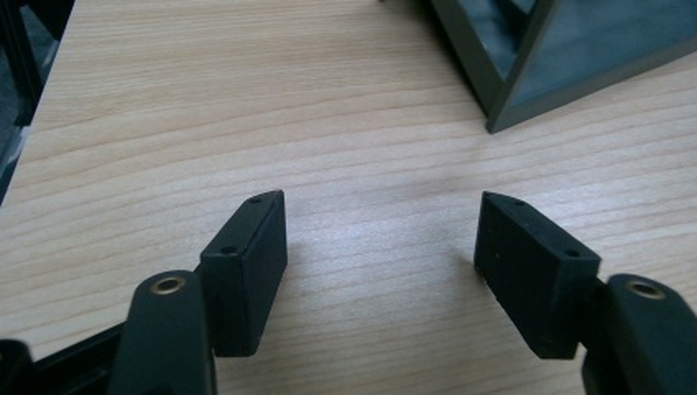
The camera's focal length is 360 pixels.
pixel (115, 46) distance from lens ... 6.2in
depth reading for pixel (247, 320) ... 2.7in
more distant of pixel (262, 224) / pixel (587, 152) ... pixel (587, 152)
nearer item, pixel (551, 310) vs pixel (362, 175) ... pixel (551, 310)
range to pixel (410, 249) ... 4.5in
